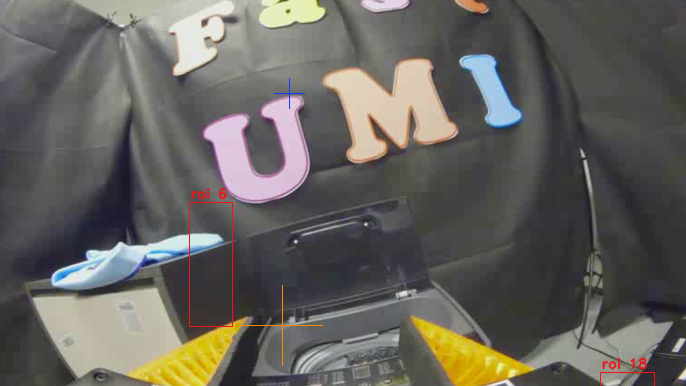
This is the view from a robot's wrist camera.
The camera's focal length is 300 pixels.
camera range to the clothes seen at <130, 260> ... 29.1 cm
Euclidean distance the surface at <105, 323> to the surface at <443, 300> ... 56.5 cm
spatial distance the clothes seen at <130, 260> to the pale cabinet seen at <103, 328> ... 17.3 cm
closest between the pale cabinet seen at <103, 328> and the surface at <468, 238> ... The pale cabinet seen at <103, 328>
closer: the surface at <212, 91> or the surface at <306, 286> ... The surface at <306, 286>
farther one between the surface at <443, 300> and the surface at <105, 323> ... The surface at <443, 300>
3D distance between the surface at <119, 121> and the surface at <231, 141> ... 37.4 cm
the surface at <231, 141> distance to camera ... 78.1 cm
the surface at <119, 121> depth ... 68.6 cm
